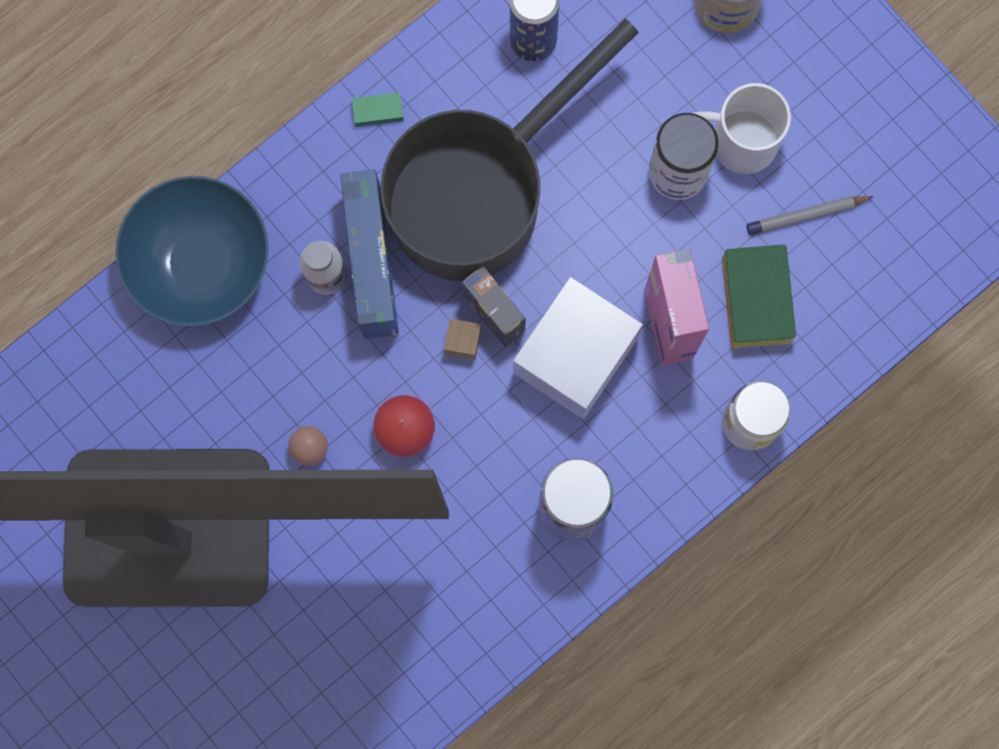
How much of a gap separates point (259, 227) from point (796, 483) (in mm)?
1222

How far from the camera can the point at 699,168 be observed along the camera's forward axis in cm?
202.8

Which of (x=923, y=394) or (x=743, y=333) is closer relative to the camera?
(x=743, y=333)

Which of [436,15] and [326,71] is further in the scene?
[326,71]

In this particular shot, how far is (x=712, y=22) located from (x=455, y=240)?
375mm

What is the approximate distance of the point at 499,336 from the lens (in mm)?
2092

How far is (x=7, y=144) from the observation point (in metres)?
3.12

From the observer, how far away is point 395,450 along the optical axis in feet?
6.75

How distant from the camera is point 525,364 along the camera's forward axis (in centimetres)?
203.6

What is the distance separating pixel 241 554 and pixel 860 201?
77.8 centimetres

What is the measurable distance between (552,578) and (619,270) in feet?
1.14

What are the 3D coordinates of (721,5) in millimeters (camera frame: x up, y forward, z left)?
(399, 2092, -240)

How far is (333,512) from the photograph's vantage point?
1.87 meters

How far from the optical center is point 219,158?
10.224 ft

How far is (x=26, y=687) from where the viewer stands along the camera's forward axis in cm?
206.8

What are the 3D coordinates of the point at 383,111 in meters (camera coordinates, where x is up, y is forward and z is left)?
(0.292, 2.148, 0.128)
